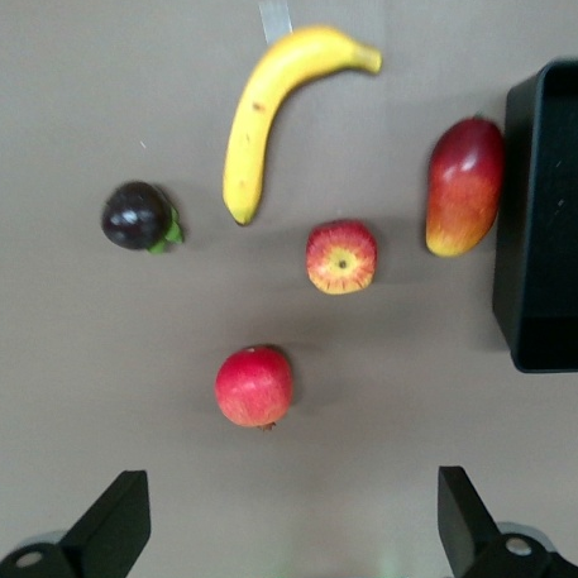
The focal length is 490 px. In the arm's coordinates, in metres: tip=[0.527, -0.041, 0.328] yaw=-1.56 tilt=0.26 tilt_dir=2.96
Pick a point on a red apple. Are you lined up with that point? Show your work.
Red apple: pixel (342, 247)
Going straight down, the gripper lands at: (330, 259)
Error right in the image ≈ 0.009 m
Error up in the image ≈ 0.010 m
Image right, in the arm's axes = (cos(yaw), sin(yaw)) = (cos(-1.56), sin(-1.56)) = (0.011, -1.000)
Image up, in the arm's axes = (-sin(yaw), cos(yaw)) = (1.000, 0.011)
Move = error right * image right + error up * image up = 0.009 * (0.011, -1.000) + 0.010 * (1.000, 0.011) = (0.010, -0.009) m
Goal = tip + move = (0.527, -0.041) + (0.010, -0.009) = (0.537, -0.050) m
Length of the move = sqrt(0.010^2 + (-0.009)^2) = 0.013 m
Lined up (within 0.02 m)? 0.013 < 0.02, so yes
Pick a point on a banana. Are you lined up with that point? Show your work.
Banana: pixel (316, 51)
Going straight down, the gripper lands at: (330, 259)
Error right in the image ≈ -0.010 m
Error up in the image ≈ 0.165 m
Image right, in the arm's axes = (cos(yaw), sin(yaw)) = (cos(-1.56), sin(-1.56)) = (0.011, -1.000)
Image up, in the arm's axes = (-sin(yaw), cos(yaw)) = (1.000, 0.011)
Move = error right * image right + error up * image up = -0.010 * (0.011, -1.000) + 0.165 * (1.000, 0.011) = (0.165, 0.012) m
Goal = tip + move = (0.527, -0.041) + (0.165, 0.012) = (0.692, -0.029) m
Length of the move = sqrt(0.165^2 + 0.012^2) = 0.165 m
Lined up (within 0.02 m)? 0.165 >= 0.02, so no
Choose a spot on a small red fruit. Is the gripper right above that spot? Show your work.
Small red fruit: pixel (254, 380)
Going straight down, the gripper lands at: (330, 259)
Error right in the image ≈ -0.074 m
Error up in the image ≈ -0.118 m
Image right, in the arm's axes = (cos(yaw), sin(yaw)) = (cos(-1.56), sin(-1.56)) = (0.011, -1.000)
Image up, in the arm's axes = (-sin(yaw), cos(yaw)) = (1.000, 0.011)
Move = error right * image right + error up * image up = -0.074 * (0.011, -1.000) + (-0.118) * (1.000, 0.011) = (-0.119, 0.073) m
Goal = tip + move = (0.527, -0.041) + (-0.119, 0.073) = (0.408, 0.032) m
Length of the move = sqrt((-0.119)^2 + 0.073^2) = 0.140 m
Lined up (within 0.02 m)? 0.140 >= 0.02, so no
